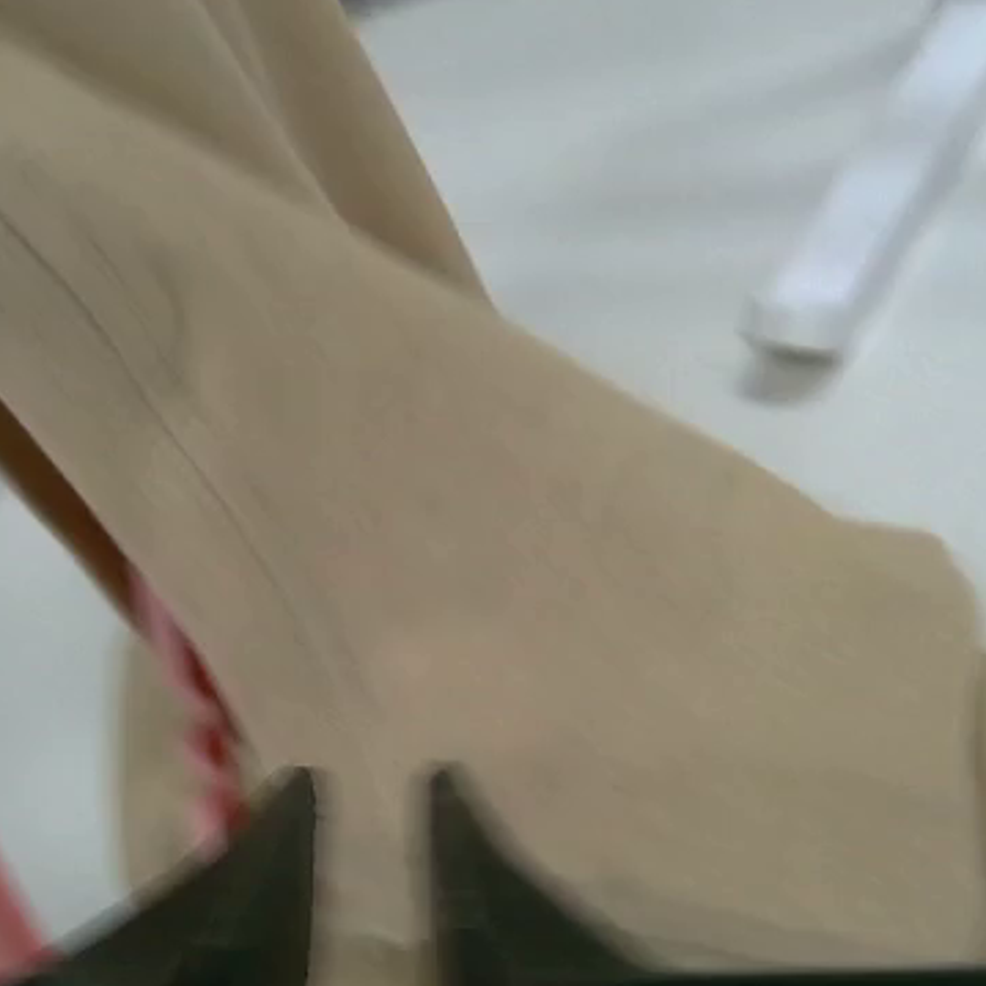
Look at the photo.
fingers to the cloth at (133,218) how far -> 9 cm.
